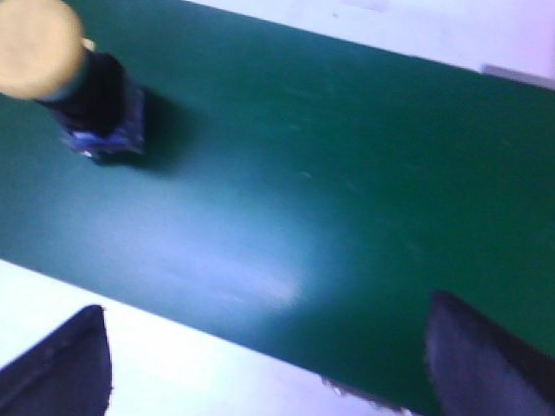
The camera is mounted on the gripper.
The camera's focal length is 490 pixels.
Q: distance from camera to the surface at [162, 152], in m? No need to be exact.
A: Approximately 0.23 m.
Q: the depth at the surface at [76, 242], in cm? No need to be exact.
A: Roughly 22 cm from the viewpoint.
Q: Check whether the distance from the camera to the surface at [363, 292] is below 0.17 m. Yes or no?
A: no
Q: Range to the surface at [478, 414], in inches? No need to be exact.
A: Approximately 4 in.
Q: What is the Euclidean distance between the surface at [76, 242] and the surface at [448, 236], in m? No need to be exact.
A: The distance is about 0.17 m.
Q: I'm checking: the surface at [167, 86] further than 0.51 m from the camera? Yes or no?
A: no
